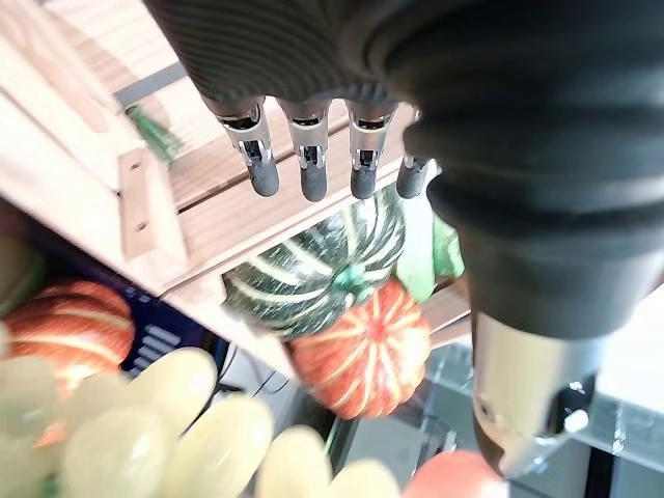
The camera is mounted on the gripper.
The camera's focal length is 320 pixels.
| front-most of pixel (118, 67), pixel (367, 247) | Pixel (118, 67). |
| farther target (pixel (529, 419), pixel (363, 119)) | Pixel (363, 119). |
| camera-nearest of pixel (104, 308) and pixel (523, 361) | Pixel (523, 361). |
